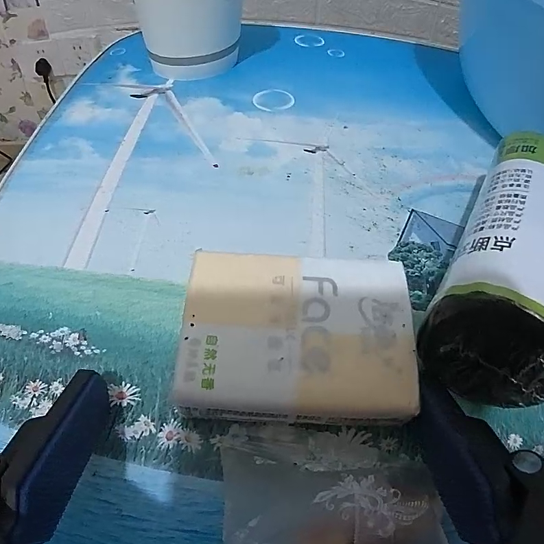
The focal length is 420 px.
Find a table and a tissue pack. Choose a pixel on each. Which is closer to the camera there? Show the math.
Table: at (93, 290), depth ≈ 14.0 cm
Tissue pack: at (296, 341), depth ≈ 10.4 cm
Depths: 10.4 < 14.0
Closer: tissue pack
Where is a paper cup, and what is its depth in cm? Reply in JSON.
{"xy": [189, 2], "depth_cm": 17.7}
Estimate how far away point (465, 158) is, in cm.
18.4
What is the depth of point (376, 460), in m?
0.107
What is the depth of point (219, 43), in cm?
20.5
